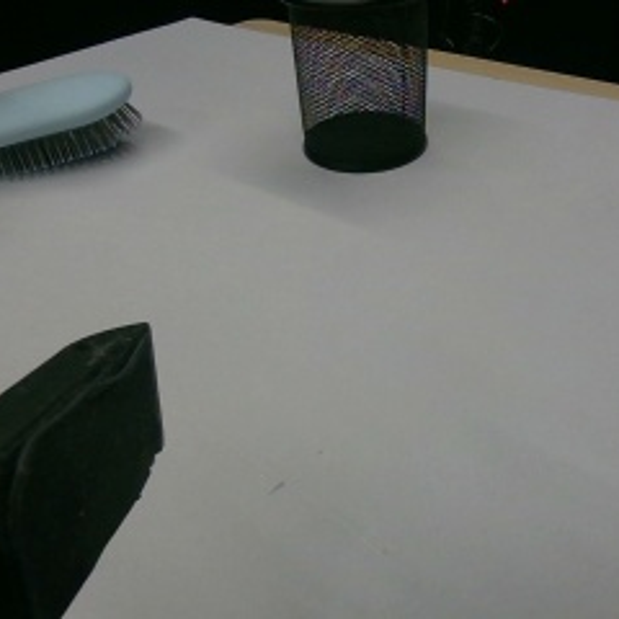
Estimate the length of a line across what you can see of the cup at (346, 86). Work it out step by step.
Actual span ≈ 7.5 cm
Edges: (297, 86), (424, 86)
Span in pixels = 424 - 297 = 127 px
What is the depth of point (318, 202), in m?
0.326
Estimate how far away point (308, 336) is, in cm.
24.2
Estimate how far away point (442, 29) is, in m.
1.835
